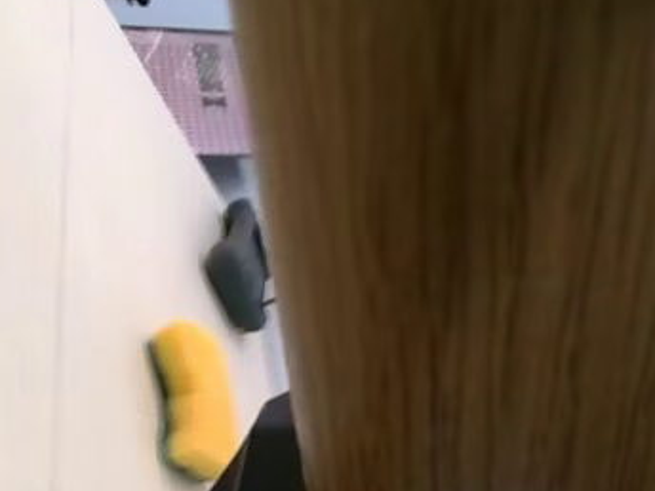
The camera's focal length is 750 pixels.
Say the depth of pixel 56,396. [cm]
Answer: 32.4 cm
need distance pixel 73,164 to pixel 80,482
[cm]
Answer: 20.8 cm
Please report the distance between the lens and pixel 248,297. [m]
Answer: 0.598 m
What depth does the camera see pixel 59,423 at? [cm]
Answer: 31.8 cm
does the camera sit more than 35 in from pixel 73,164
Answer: no
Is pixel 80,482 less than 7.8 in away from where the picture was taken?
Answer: no
